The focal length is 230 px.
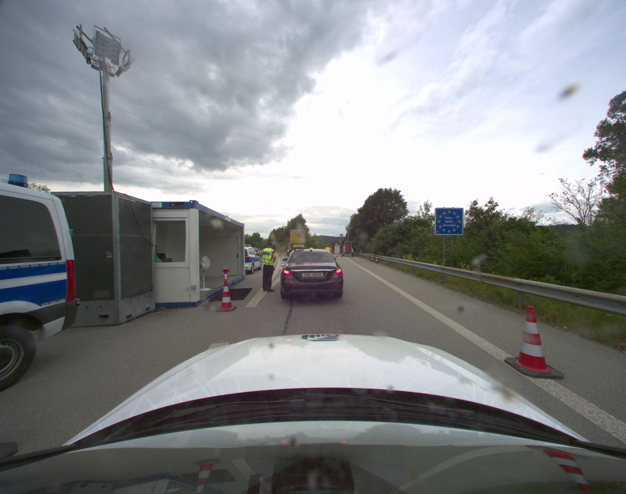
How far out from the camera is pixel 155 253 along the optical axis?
6.18m

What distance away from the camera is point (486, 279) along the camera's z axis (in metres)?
6.96

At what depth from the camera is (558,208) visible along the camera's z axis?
9.71 m

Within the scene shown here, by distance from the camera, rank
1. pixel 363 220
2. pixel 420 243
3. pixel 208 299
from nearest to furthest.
pixel 208 299, pixel 420 243, pixel 363 220

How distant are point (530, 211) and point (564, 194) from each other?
4079 millimetres

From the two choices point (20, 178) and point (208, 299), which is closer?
point (20, 178)

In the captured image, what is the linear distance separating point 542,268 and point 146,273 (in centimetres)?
1174

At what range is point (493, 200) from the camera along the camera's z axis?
42.7ft

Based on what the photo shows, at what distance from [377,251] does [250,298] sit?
20204 mm

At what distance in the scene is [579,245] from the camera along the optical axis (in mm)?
6652

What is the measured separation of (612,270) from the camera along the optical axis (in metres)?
5.78

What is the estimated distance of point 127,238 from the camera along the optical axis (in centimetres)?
510

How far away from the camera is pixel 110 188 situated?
530 centimetres

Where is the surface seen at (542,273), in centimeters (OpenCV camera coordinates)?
(754, 94, 786)

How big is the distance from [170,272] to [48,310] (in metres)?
3.24

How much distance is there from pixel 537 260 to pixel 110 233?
41.0 feet

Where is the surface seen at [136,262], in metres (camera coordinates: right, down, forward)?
(-4.11, 0.38, 5.33)

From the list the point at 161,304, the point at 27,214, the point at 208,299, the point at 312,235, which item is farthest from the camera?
the point at 312,235

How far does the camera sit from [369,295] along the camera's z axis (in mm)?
7329

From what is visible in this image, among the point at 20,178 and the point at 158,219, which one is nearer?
the point at 20,178

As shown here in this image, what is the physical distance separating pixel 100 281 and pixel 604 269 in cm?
1178

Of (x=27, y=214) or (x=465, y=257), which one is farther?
(x=465, y=257)

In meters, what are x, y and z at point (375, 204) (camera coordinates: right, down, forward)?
(10.16, -7.10, 40.90)
